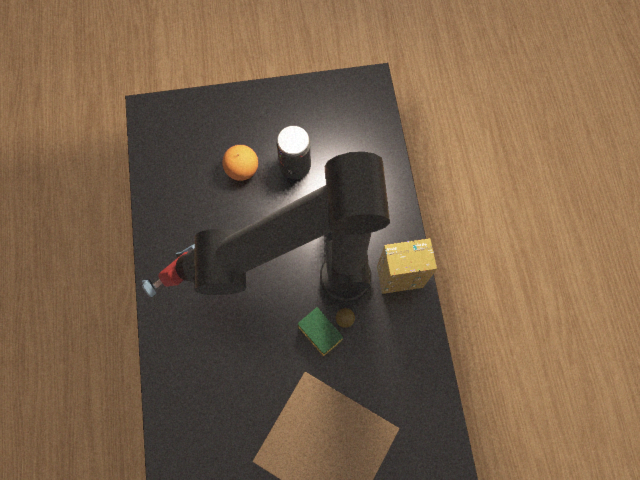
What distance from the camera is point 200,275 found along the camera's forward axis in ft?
3.222

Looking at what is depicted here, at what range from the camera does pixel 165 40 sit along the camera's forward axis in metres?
2.296

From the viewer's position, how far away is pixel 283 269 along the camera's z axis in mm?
1353

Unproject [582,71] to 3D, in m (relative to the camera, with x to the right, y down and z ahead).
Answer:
(1.015, -0.651, 2.263)

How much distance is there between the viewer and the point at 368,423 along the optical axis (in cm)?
117.3

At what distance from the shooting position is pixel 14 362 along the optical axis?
1.913 meters

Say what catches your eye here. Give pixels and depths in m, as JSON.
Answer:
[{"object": "box", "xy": [325, 437], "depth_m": 1.165}, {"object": "sponge", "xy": [320, 331], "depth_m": 1.269}]

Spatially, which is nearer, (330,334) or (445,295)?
(330,334)

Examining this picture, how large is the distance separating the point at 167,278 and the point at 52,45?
1.646m

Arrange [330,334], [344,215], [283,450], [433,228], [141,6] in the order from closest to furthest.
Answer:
[344,215] → [283,450] → [330,334] → [433,228] → [141,6]

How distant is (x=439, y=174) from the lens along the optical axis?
2.127 m

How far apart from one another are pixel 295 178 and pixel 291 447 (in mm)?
613

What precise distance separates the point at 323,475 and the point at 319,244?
50.4 centimetres

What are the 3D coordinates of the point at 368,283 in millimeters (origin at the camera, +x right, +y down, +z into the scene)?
(100, 89, 1202)

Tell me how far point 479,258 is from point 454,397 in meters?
0.853

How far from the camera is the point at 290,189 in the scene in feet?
4.639

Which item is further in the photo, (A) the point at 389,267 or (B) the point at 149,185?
(B) the point at 149,185

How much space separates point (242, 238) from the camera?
949 mm
